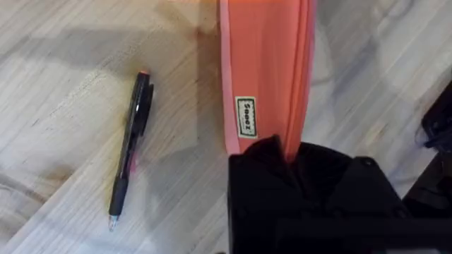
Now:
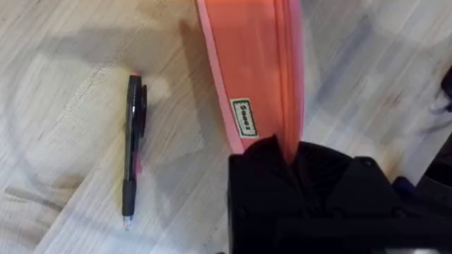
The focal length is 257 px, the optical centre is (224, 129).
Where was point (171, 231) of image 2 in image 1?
[155, 236]
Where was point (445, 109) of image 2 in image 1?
[423, 145]
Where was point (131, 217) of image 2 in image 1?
[117, 217]
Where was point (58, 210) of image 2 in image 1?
[42, 202]
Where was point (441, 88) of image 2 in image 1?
[421, 125]
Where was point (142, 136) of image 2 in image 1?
[141, 135]
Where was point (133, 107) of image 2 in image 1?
[138, 104]
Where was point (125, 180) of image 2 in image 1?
[117, 177]
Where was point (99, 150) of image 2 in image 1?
[95, 144]
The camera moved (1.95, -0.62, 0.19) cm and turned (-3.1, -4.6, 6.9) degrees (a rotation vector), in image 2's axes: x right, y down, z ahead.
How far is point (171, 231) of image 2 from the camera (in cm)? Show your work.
Same point in image 1: (155, 236)
Lens distortion: small
Corrected for the turn = (155, 236) rotated by (3.1, 4.6, -6.9) degrees = (190, 224)
Shift in x = 190 - 171 = 19 px
Pixels from centre = 190 - 224 = -34 px
Depth = (focal length * move right - pixels from centre * move ahead) / shift = (257 * 1.95 - (-34) * 0.19) / 19 = (501.15 - (-6.46)) / 19 = 507.61 / 19 = 26.7 cm
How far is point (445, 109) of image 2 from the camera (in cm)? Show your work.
Same point in image 1: (423, 145)
Lens distortion: small
Corrected for the turn = (423, 145) rotated by (3.1, 4.6, -6.9) degrees = (458, 105)
Shift in x = 458 - 445 = 13 px
Pixels from centre = 458 - 224 = 234 px
Depth = (focal length * move right - pixels from centre * move ahead) / shift = (257 * 1.95 - 234 * 0.19) / 13 = (501.15 - 44.46) / 13 = 456.69 / 13 = 35.1 cm
